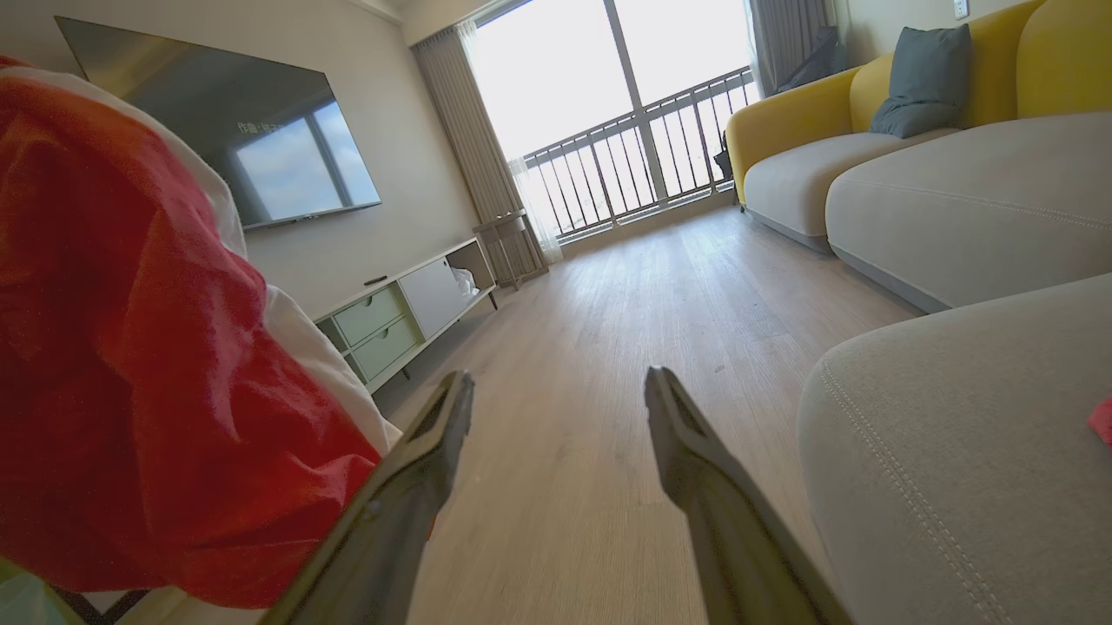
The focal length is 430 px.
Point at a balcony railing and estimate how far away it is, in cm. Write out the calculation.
Location: (608, 174)
Endpoints: (631, 113), (667, 207)
Span in pixels = sqrt((667 - 631)^2 + (207 - 113)^2) = 101 px
Physical span ≈ 75.5 cm
Distance from the camera = focal length * physical span / span in pixels = 430 * 75.5 / 101 = 321.4 cm
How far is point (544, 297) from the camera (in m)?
2.663
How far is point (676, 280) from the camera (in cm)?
201.7
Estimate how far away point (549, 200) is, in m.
3.559
